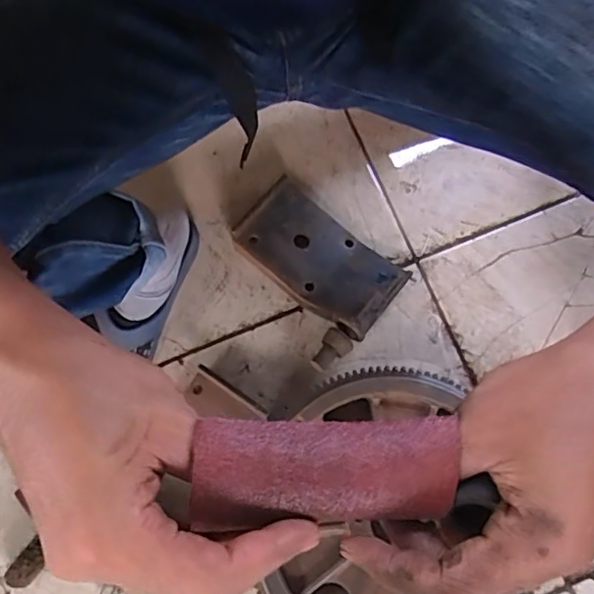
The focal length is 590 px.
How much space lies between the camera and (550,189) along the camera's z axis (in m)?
0.739

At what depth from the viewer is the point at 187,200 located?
29.12 inches

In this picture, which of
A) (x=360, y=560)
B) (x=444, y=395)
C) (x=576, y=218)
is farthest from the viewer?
(x=576, y=218)

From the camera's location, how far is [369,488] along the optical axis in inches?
8.55

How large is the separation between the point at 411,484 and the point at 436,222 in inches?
22.03

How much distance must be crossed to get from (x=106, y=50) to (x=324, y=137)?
40.2 centimetres

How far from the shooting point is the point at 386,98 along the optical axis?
1.577 feet

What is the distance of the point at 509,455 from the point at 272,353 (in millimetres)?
510

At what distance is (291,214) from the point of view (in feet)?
2.375

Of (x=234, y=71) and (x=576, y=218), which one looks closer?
(x=234, y=71)

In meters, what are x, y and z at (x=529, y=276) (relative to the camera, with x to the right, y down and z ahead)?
(0.285, -0.025, 0.718)

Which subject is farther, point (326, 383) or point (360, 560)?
point (326, 383)

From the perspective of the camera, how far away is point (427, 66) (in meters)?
0.427

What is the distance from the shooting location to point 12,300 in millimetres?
215

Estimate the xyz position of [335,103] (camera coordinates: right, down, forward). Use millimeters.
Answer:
(34, -170, 516)

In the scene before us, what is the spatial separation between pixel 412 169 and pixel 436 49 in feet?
1.122

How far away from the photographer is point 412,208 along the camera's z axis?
29.32 inches

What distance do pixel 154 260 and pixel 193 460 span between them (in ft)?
1.267

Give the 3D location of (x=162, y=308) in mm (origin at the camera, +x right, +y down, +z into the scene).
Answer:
(-156, 13, 681)

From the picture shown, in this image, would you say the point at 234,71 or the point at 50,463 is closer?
the point at 50,463

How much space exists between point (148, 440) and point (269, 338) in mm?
513

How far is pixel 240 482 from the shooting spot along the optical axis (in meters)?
0.212

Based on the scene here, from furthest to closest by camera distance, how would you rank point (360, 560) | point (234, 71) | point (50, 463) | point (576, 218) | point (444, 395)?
point (576, 218)
point (444, 395)
point (234, 71)
point (360, 560)
point (50, 463)
